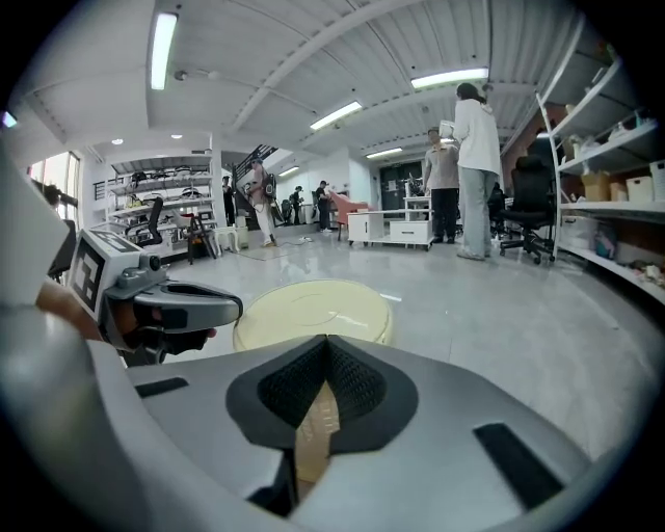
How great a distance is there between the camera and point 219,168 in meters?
2.670

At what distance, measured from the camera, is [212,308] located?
0.131 meters

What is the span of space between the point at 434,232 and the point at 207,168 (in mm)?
4468

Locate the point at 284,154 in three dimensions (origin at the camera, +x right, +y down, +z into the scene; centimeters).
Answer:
(-146.4, -345.4, 445.7)

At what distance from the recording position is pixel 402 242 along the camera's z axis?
5.218ft

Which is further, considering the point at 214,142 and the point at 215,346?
the point at 214,142

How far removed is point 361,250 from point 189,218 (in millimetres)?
2249

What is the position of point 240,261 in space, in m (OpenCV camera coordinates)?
(-1.027, 0.008, 1.688)

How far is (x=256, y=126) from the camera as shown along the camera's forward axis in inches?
115.65

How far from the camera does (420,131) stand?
11.204ft

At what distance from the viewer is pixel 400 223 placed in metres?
1.592

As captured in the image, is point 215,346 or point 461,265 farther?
point 461,265

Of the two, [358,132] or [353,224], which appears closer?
[353,224]

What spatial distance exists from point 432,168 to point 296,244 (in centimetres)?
233.8

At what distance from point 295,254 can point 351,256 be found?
703 mm

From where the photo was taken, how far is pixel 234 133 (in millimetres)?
2797

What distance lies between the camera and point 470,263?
1.029 m

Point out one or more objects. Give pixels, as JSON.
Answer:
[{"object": "basket", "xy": [314, 312]}]
